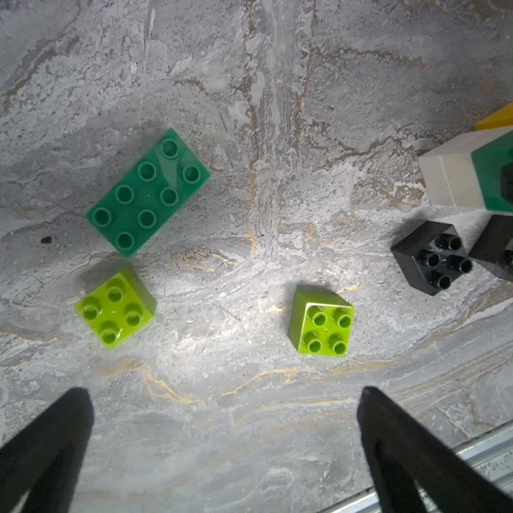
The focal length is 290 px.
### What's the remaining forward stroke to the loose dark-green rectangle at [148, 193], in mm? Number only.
84

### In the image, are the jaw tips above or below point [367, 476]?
above

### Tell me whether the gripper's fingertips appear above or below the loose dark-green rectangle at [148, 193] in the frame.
below

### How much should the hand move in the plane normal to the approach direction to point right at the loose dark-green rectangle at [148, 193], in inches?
1.6 left, 1.7 up

